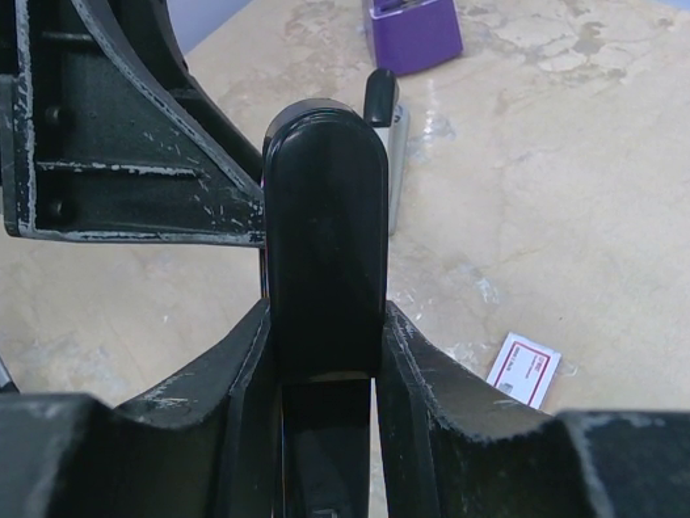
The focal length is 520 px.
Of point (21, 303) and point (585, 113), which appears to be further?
point (21, 303)

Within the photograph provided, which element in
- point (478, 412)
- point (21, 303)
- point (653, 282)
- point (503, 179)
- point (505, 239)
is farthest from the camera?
point (21, 303)

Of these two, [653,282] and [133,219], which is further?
[653,282]

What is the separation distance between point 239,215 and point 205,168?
19 millimetres

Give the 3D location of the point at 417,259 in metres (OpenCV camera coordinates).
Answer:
(0.061, 0.000, 0.440)

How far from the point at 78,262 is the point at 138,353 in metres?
0.139

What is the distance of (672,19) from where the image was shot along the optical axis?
499 millimetres

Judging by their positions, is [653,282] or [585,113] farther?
[585,113]

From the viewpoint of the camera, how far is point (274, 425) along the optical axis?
115mm

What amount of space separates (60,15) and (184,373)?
0.127 meters

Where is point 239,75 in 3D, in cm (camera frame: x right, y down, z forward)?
(-12.6, -21.8, 60.6)

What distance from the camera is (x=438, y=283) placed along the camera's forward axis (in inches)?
16.75

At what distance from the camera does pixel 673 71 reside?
0.470m

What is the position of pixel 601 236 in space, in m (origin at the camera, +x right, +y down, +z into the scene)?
(0.204, -0.018, 0.413)

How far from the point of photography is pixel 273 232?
0.363 ft

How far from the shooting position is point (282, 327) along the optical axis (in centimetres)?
11.8

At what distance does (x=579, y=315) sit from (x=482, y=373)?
0.085 metres

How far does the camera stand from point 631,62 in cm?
48.5

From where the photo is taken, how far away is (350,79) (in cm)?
55.9

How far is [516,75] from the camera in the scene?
510 mm

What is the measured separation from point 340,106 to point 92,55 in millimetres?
96

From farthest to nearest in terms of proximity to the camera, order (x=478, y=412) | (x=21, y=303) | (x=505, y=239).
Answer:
(x=21, y=303), (x=505, y=239), (x=478, y=412)
